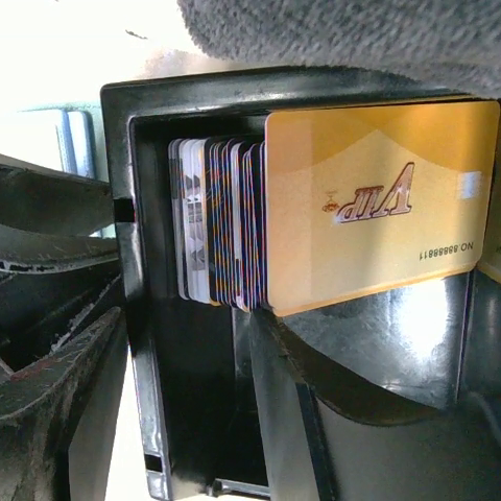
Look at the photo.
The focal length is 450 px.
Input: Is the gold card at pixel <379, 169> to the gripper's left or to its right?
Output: right
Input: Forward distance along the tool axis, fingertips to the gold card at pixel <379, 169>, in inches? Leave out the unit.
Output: 0.8
